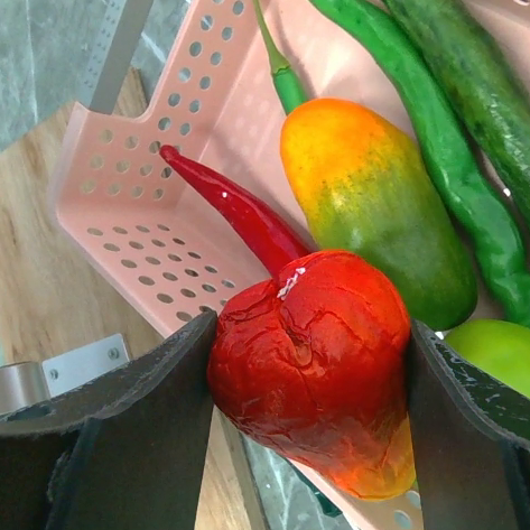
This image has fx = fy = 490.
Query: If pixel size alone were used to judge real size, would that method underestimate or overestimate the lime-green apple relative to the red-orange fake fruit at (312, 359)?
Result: underestimate
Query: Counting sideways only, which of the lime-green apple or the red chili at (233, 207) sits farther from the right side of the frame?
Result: the red chili
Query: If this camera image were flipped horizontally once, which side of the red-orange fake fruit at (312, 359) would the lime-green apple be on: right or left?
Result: left
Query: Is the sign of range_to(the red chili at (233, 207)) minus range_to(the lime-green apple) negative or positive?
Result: positive
